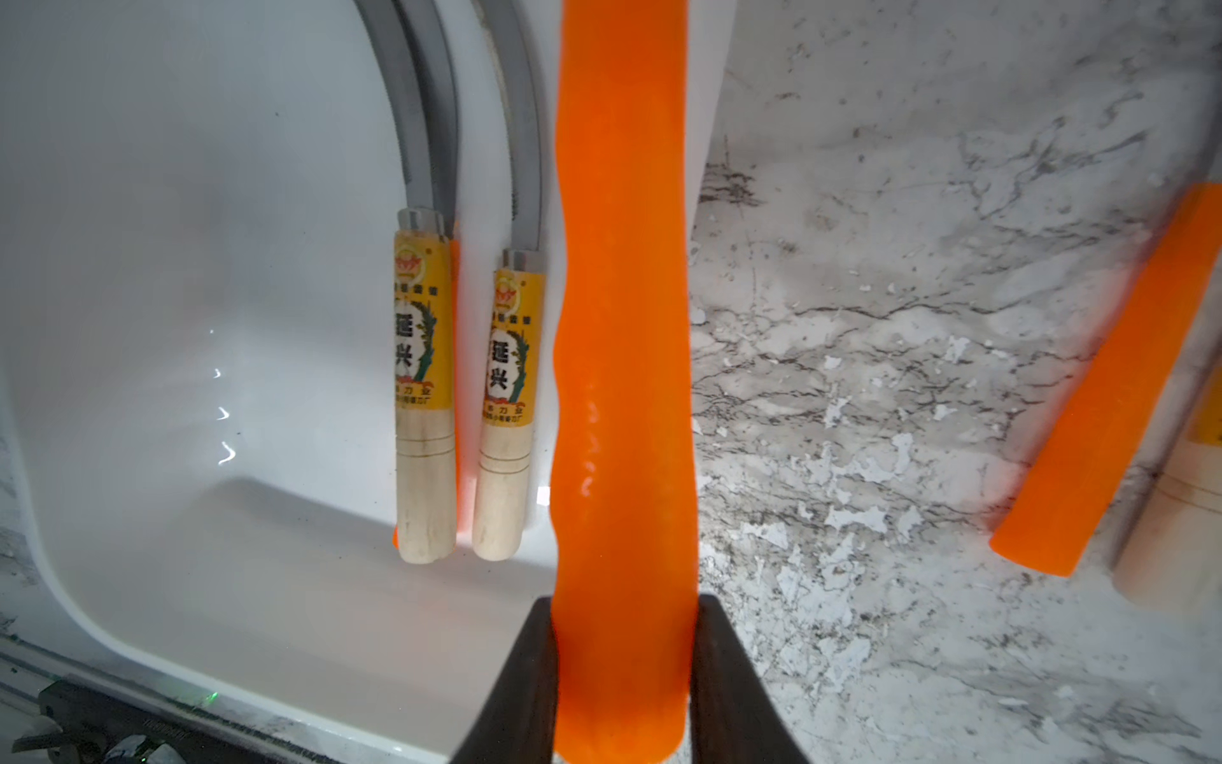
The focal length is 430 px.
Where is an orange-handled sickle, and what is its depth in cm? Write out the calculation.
Pixel: (625, 465)
Edges: (556, 382), (690, 381)
Size in the image = √((690 - 556)² + (382 - 381)²) = 134 px
Real size ≈ 2.7 cm
Distance from the camera = focal length · real size / size in the image = 430 · 2.7 / 134 = 8.7 cm
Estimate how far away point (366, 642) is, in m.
0.191
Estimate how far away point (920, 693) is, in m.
0.214
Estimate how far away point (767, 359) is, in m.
0.190
